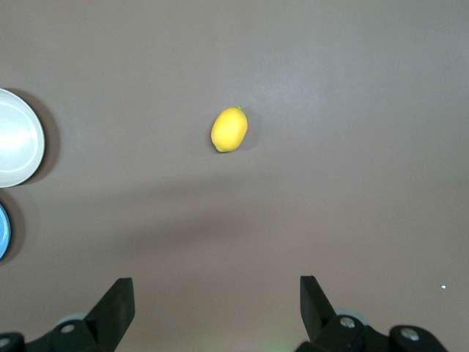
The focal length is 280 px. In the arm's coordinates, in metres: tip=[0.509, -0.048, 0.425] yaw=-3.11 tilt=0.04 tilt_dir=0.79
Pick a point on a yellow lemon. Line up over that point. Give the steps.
Yellow lemon: at (229, 130)
Spot straight below the gripper: (235, 176)
Error right in the picture ≈ -0.008 m
Error up in the picture ≈ 0.090 m
Picture right, in the arm's axes = (cos(yaw), sin(yaw)) = (cos(-3.11), sin(-3.11)) = (-1.000, -0.032)
Picture up, in the arm's axes = (-sin(yaw), cos(yaw)) = (0.032, -1.000)
Move = error right · picture right + error up · picture up = -0.008 · (-1.000, -0.032) + 0.090 · (0.032, -1.000) = (0.011, -0.090) m
New position = tip + move = (0.509, -0.048) + (0.011, -0.090) = (0.520, -0.138) m
Length of the move = √(0.011² + (-0.090)²) = 0.091 m
Lined up before the move (within 0.02 m)? 0.091 ≥ 0.02, so no
